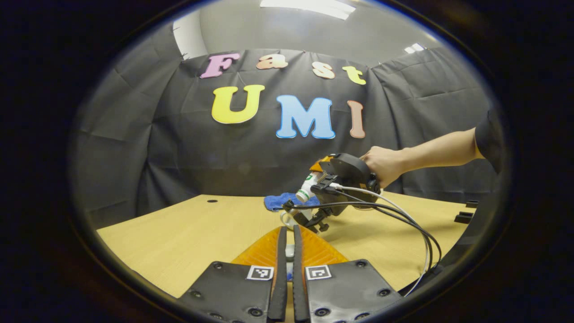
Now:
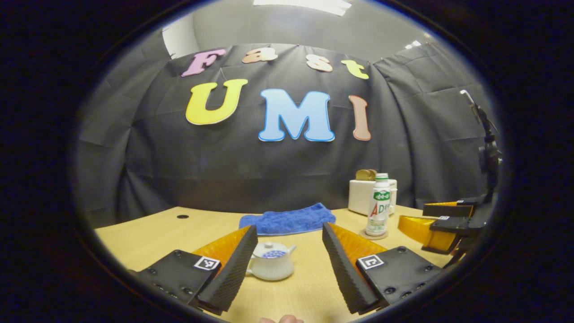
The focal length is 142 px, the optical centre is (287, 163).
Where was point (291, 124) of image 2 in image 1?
[301, 125]
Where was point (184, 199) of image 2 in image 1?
[208, 187]
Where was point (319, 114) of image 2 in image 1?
[323, 117]
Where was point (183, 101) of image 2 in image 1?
[206, 101]
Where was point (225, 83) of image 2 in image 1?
[245, 88]
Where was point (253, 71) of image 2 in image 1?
[268, 77]
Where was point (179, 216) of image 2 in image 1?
[209, 201]
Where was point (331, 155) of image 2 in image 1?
[332, 150]
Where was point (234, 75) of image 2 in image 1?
[251, 80]
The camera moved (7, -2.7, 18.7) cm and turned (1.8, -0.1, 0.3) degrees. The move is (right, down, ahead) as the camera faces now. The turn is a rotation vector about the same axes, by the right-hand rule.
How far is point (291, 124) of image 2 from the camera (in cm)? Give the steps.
Same point in image 1: (301, 125)
Lens distortion: too large to triangulate
Depth by eye ≈ 67.6 cm
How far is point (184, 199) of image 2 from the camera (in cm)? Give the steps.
Same point in image 1: (208, 187)
Lens distortion: too large to triangulate
Depth by eye ≈ 60.8 cm
